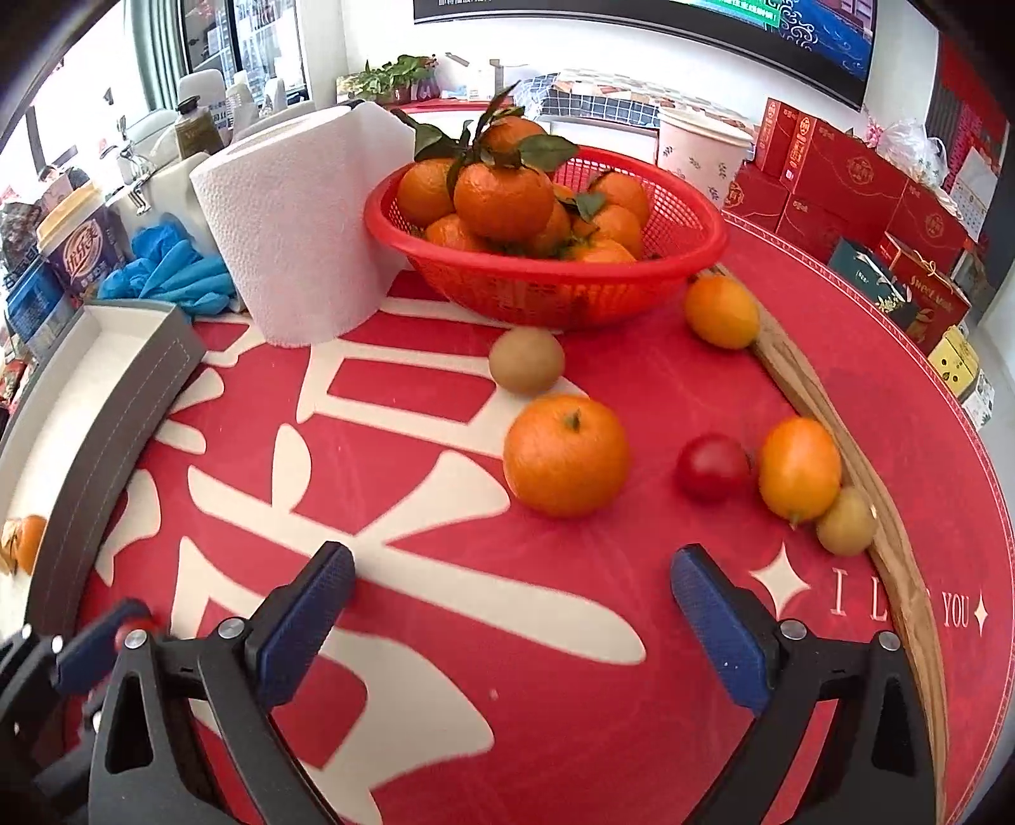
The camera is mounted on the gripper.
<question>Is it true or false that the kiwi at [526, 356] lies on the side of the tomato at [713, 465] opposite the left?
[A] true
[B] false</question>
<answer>B</answer>
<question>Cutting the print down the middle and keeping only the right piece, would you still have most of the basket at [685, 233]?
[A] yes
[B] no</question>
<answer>A</answer>
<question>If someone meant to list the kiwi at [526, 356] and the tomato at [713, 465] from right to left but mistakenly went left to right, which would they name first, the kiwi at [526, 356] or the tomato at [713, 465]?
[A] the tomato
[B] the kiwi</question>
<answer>B</answer>
